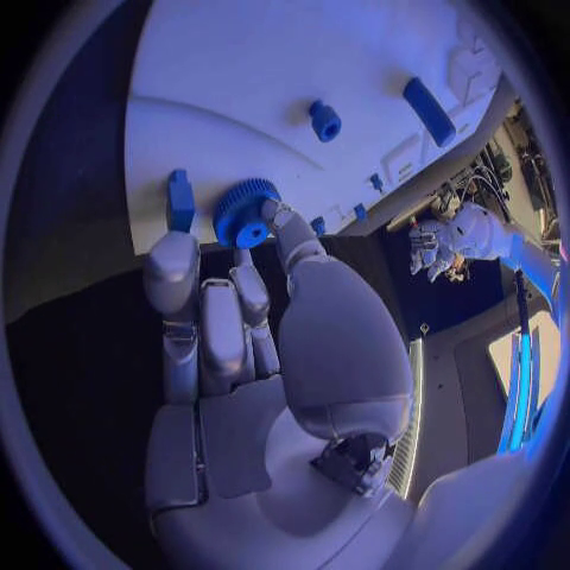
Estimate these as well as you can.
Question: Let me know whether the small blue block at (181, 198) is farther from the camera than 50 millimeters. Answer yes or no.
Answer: yes

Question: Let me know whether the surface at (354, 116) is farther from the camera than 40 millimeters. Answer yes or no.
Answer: yes

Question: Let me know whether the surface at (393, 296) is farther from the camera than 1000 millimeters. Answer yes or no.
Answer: yes

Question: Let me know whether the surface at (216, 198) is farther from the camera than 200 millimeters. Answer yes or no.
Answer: no

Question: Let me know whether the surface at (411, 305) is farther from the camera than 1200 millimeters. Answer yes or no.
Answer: yes

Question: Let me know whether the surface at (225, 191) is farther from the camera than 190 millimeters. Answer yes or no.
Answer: no

